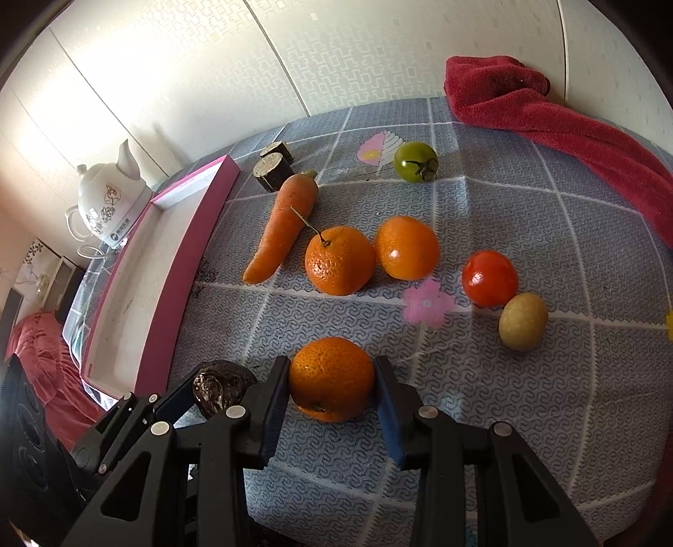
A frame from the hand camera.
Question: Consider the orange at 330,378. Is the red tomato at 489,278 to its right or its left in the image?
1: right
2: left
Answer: 1

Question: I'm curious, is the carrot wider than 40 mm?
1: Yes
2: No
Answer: 2

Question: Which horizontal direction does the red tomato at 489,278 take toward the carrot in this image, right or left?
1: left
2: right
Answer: 1

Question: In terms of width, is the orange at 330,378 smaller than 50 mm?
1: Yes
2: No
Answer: 1

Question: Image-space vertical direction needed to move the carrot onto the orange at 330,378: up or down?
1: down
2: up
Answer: 1

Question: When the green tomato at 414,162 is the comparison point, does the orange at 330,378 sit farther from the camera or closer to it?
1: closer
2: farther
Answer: 1

